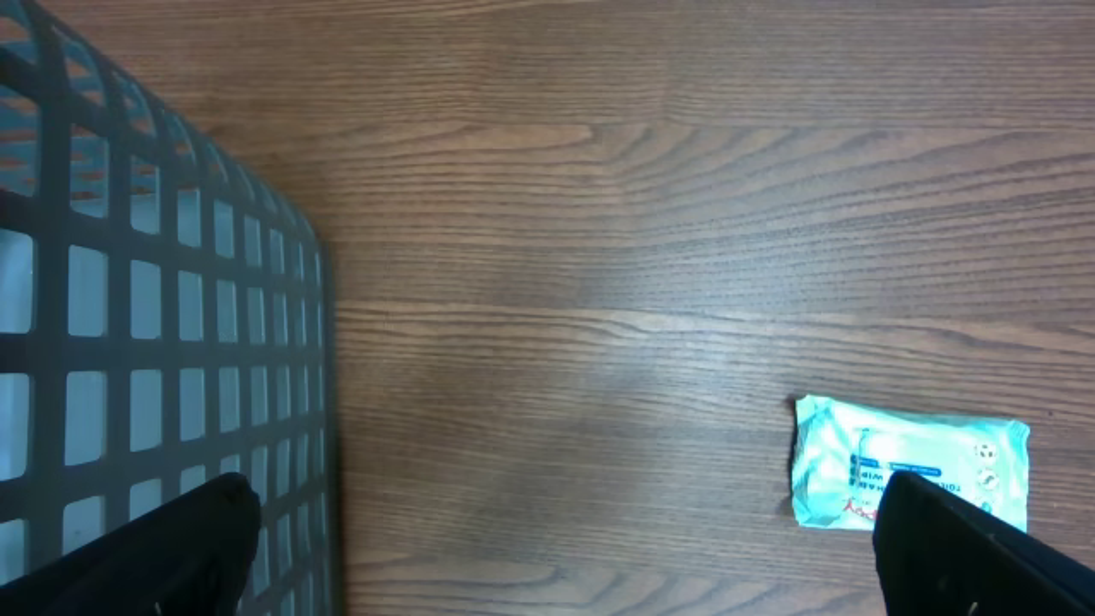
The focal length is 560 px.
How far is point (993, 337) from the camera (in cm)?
33.4
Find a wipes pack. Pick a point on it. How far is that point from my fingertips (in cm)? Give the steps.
Where the fingertips would meet: pixel (544, 506), depth: about 9.5 cm
Wipes pack: pixel (861, 442), depth: about 31.4 cm
Ahead = object depth - fingertip depth = 31.4 - 9.5 = 21.9 cm
Right of the fingertips: about 17.8 cm
Down from the fingertips: about 4.2 cm
Straight-line distance = sqrt(ahead^2 + right^2 + down^2) = sqrt(21.9^2 + 17.8^2 + 4.2^2) = 28.5 cm
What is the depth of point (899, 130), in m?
0.35
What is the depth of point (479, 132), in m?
0.38
